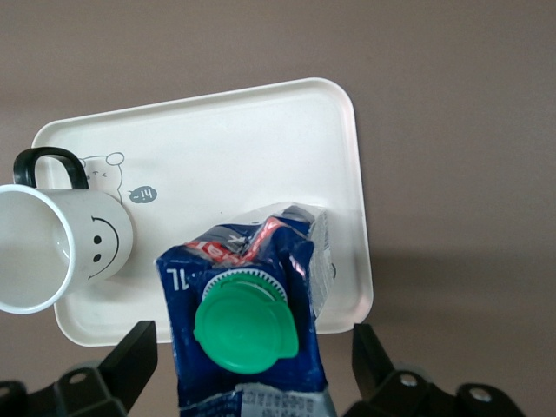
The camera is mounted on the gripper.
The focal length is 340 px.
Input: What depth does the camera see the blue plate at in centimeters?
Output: Not in this picture
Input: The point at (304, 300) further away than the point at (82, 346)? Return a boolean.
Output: False
